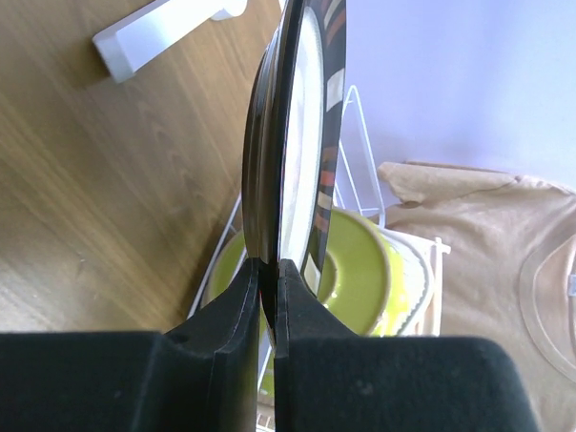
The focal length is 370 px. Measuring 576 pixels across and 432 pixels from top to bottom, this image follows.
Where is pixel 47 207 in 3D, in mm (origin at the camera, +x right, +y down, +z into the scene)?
(-159, -6, 244)

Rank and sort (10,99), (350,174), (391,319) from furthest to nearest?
(350,174) → (391,319) → (10,99)

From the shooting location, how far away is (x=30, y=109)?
23.2cm

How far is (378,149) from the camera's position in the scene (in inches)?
26.97

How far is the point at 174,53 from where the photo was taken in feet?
1.123

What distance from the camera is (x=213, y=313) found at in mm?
88

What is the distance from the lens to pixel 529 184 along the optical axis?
22.57 inches

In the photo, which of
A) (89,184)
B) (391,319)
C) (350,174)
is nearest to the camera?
(89,184)

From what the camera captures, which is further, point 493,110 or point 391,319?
point 493,110

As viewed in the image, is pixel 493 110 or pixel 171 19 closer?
pixel 171 19

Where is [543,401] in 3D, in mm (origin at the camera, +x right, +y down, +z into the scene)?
(333, 243, 482)

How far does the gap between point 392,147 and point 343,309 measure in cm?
44.0

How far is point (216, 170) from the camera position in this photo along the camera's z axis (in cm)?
41.0

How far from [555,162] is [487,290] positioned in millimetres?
242

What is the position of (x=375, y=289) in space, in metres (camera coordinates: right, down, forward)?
(0.073, 0.062, 0.313)

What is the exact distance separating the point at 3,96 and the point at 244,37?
29.4 cm

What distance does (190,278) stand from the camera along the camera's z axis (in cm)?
37.8

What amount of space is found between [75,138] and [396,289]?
0.893 ft

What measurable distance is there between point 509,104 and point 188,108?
473 millimetres

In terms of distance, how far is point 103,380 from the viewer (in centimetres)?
3.1

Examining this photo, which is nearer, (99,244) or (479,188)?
(99,244)

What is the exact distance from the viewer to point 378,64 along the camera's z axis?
22.52 inches

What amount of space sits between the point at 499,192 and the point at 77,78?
59.2 cm
